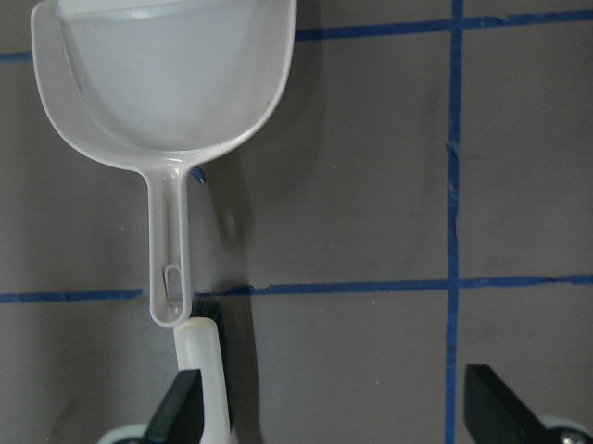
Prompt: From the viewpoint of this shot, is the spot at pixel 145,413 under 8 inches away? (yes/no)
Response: No

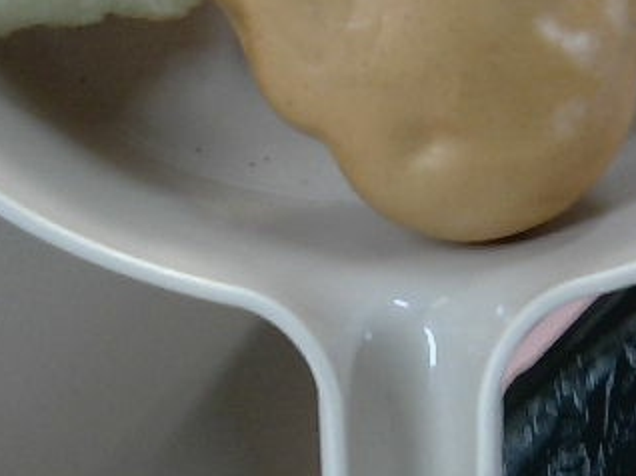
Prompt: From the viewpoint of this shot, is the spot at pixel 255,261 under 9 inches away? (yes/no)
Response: Yes

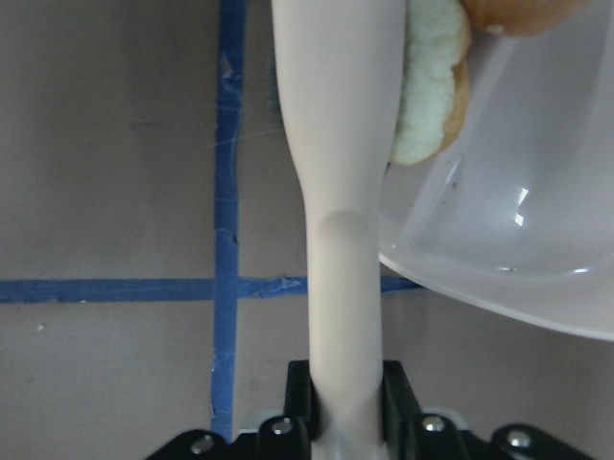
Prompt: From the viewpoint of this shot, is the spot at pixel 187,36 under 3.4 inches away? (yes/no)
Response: No

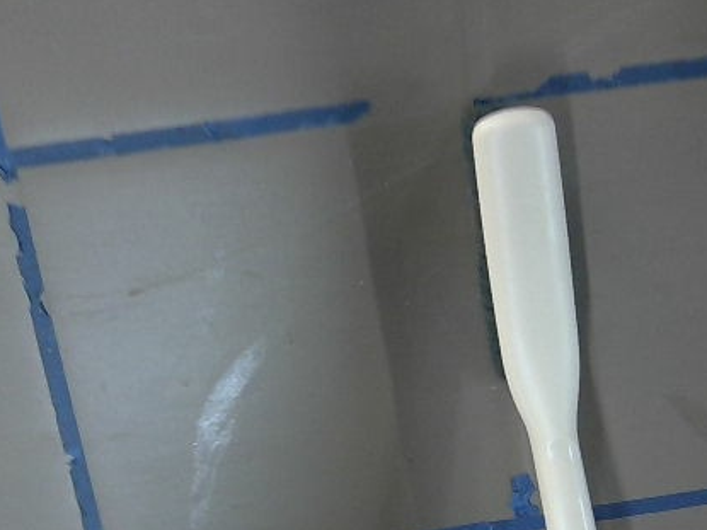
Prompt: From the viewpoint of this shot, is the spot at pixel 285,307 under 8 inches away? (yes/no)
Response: No

